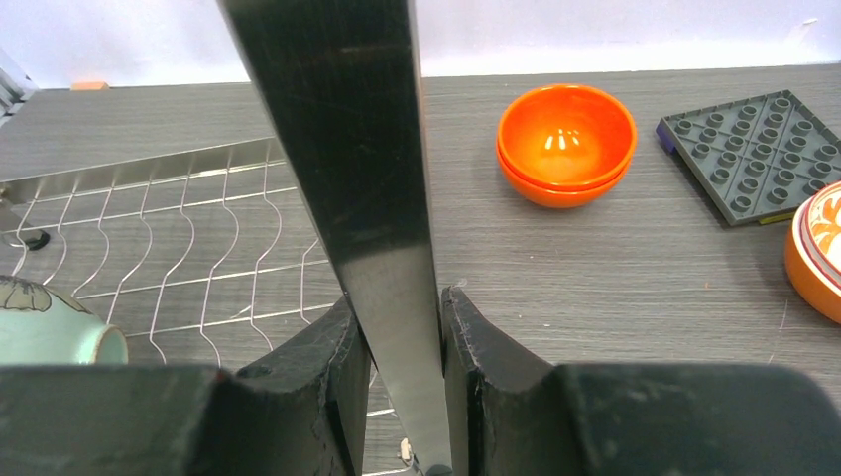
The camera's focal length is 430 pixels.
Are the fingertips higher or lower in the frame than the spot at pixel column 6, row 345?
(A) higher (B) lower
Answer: (A) higher
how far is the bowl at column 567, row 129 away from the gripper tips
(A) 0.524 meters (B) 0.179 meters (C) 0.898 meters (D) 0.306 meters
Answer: (D) 0.306 meters
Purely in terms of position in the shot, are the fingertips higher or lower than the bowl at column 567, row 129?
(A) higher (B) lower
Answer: (B) lower
